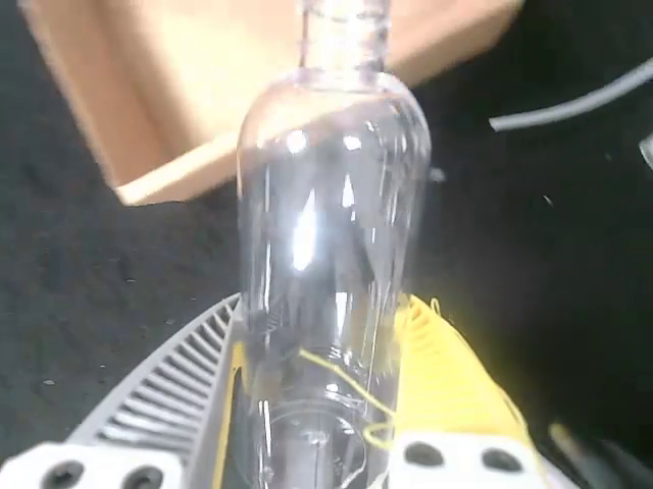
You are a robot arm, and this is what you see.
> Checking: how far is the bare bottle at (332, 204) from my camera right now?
The bare bottle at (332, 204) sits about 3.9 in away.
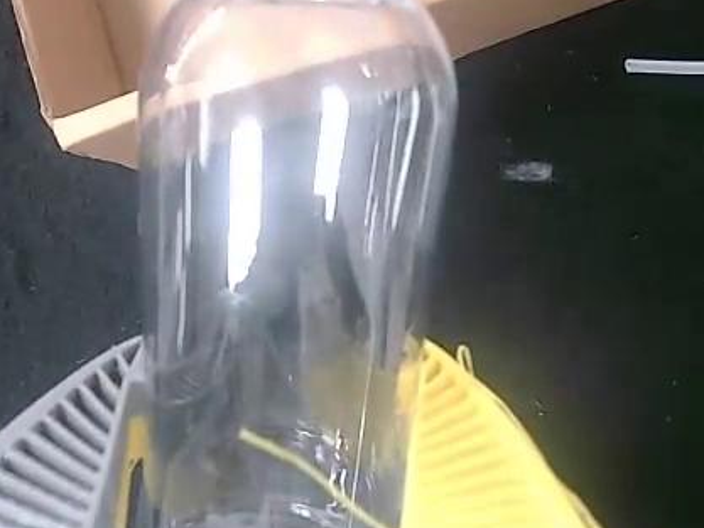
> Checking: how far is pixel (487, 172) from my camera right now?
Pixel (487, 172) sits about 8.9 in away.
